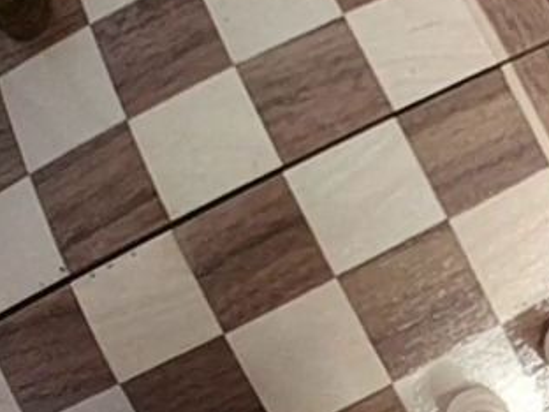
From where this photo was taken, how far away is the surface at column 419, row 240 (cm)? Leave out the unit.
14.0
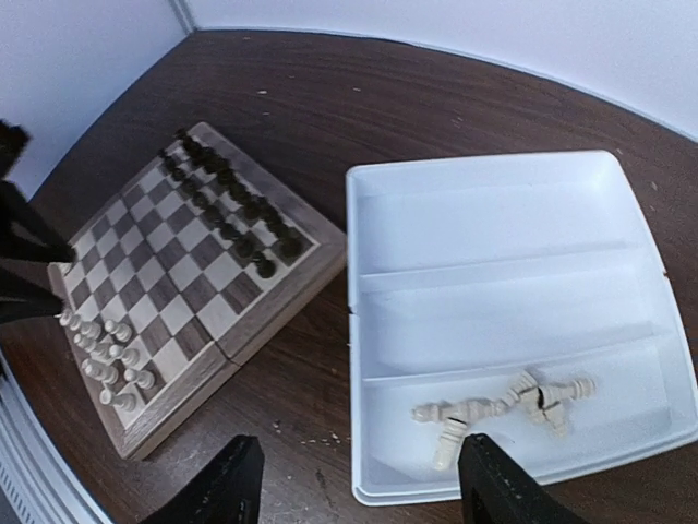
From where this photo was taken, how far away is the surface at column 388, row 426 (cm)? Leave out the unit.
25.6
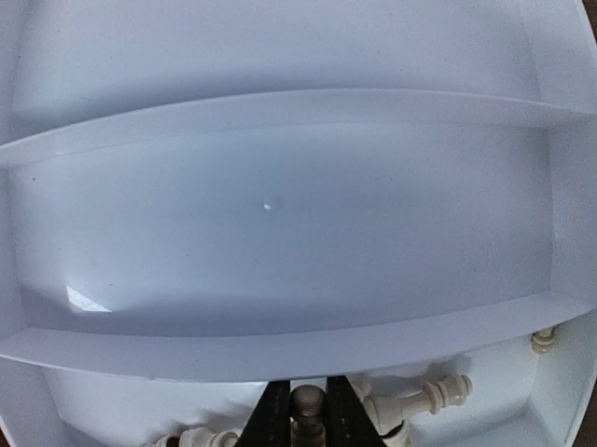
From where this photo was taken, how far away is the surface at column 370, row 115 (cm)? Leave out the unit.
10.8
